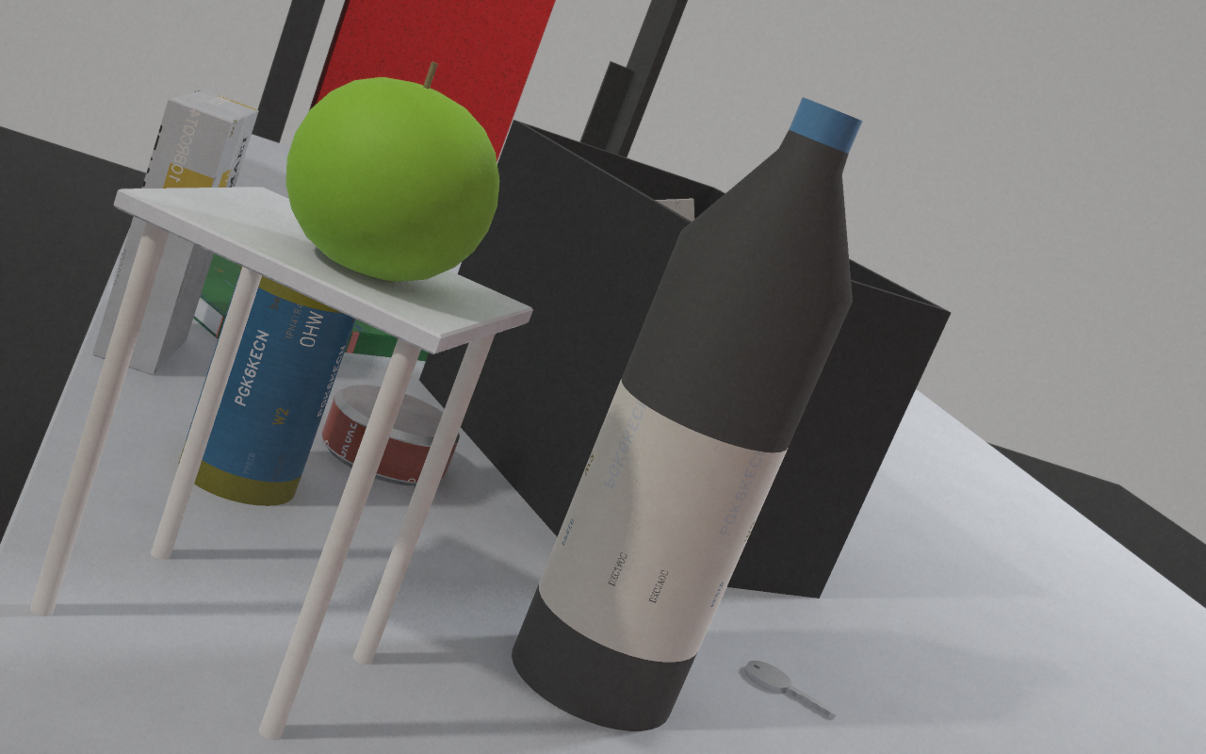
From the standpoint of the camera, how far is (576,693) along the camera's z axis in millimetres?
643

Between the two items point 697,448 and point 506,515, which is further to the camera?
point 506,515

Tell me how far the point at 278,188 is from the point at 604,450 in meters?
1.032

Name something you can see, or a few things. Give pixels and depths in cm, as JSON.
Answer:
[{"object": "bottle", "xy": [694, 435], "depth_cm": 60.9}]

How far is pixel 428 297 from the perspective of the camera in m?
0.530

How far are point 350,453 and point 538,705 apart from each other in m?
0.253

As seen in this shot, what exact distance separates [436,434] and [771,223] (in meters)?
0.177

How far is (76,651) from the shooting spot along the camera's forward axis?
541 millimetres

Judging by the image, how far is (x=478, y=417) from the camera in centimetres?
97.2

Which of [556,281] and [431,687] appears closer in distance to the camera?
[431,687]

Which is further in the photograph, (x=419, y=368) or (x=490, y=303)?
(x=419, y=368)

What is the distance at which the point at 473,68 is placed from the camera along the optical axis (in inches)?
120.36

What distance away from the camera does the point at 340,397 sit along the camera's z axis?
84.9 cm

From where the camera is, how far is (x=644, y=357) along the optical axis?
24.60 inches

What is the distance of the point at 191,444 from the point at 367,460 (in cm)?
15.7

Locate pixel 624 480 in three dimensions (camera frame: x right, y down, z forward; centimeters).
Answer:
(1.0, 4.9, 62.5)

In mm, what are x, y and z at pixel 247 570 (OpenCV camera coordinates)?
(-177, 96, 659)

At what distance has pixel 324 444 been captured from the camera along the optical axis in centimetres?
85.7
